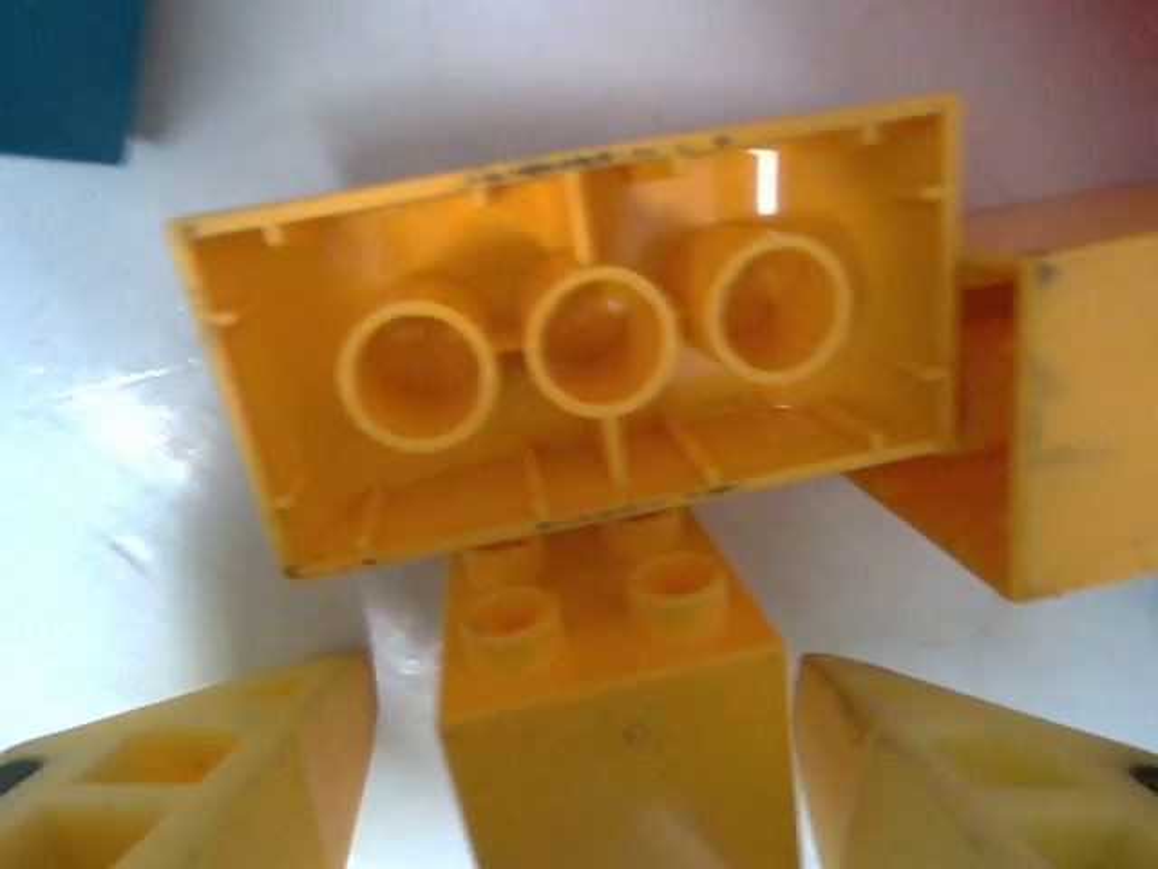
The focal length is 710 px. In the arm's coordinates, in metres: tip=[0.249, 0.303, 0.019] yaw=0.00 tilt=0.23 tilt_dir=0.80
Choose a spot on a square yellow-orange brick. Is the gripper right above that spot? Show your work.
Square yellow-orange brick: at (607, 679)
Spot straight below the gripper: (585, 688)
Error right in the picture ≈ -0.003 m
Error up in the picture ≈ 0.021 m
Picture right, in the arm's axes = (cos(yaw), sin(yaw)) = (cos(0.00), sin(0.00)) = (1.000, 0.000)
Picture up, in the arm's axes = (-sin(yaw), cos(yaw)) = (0.000, 1.000)
Move = error right × picture right + error up × picture up = -0.003 × (1.000, 0.000) + 0.021 × (0.000, 1.000) = (-0.003, 0.021) m
Goal = tip + move = (0.249, 0.303) + (-0.003, 0.021) = (0.246, 0.324) m
Distance to move = √((-0.003)² + 0.021²) = 0.021 m
Lined up (within 0.02 m)? 0.021 ≥ 0.02, so no
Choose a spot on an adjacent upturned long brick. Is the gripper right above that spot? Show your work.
Adjacent upturned long brick: at (579, 335)
Spot straight below the gripper: (585, 688)
Error right in the picture ≈ -0.003 m
Error up in the picture ≈ 0.048 m
Picture right, in the arm's axes = (cos(yaw), sin(yaw)) = (cos(0.00), sin(0.00)) = (1.000, 0.000)
Picture up, in the arm's axes = (-sin(yaw), cos(yaw)) = (0.000, 1.000)
Move = error right × picture right + error up × picture up = -0.003 × (1.000, 0.000) + 0.048 × (0.000, 1.000) = (-0.003, 0.048) m
Goal = tip + move = (0.249, 0.303) + (-0.003, 0.048) = (0.246, 0.351) m
Distance to move = √((-0.003)² + 0.048²) = 0.048 m
Lined up (within 0.02 m)? 0.048 ≥ 0.02, so no
